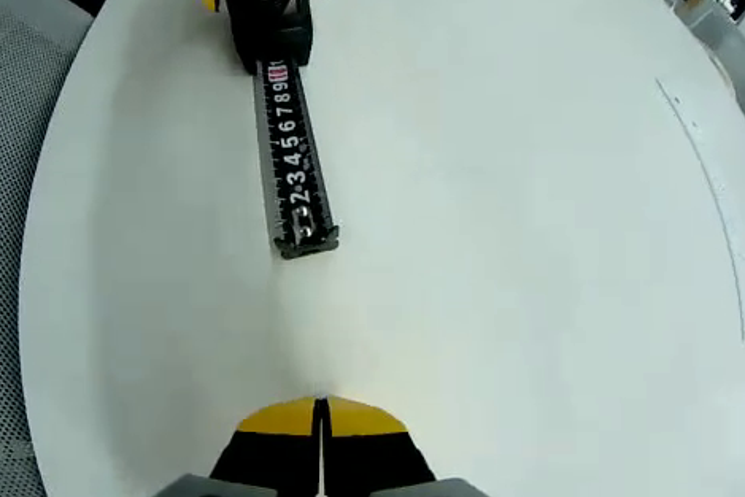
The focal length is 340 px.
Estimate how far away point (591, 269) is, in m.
0.140
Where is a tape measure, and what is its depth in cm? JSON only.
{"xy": [299, 219], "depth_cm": 13.9}
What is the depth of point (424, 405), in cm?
12.4
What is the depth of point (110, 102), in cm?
18.1
